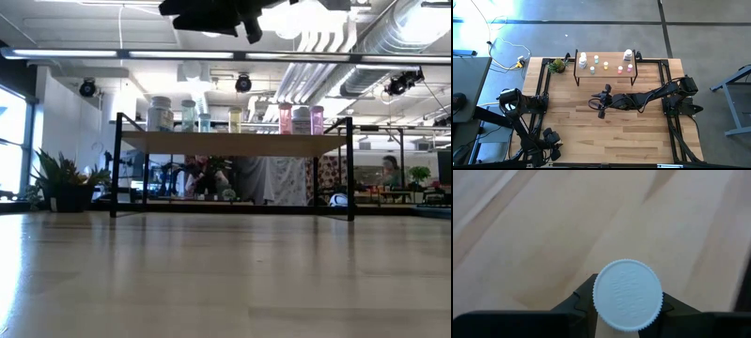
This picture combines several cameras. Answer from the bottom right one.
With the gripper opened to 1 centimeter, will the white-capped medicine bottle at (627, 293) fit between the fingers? No.
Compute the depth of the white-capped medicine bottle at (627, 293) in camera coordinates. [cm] 6.0 centimeters.
